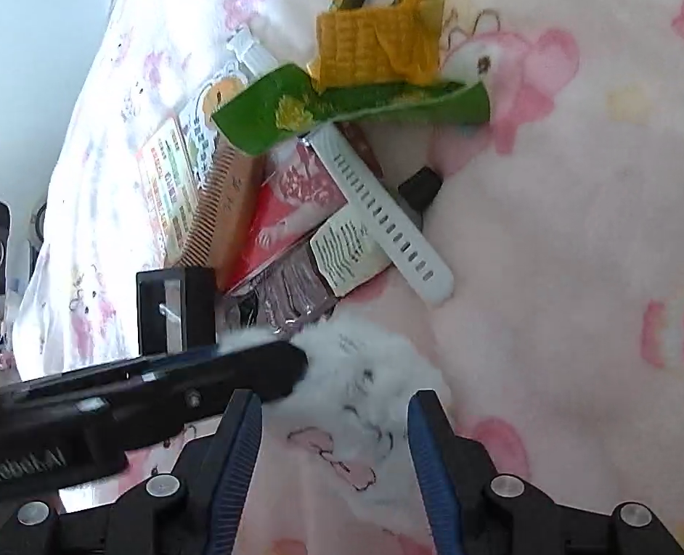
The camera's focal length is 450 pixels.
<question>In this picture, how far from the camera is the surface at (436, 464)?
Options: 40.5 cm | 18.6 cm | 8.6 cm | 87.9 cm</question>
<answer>8.6 cm</answer>
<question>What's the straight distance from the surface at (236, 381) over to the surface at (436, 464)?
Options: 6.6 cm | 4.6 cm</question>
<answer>6.6 cm</answer>
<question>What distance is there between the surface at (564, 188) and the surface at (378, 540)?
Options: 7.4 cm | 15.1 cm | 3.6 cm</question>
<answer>15.1 cm</answer>
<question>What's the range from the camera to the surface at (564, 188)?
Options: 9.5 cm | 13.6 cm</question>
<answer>13.6 cm</answer>
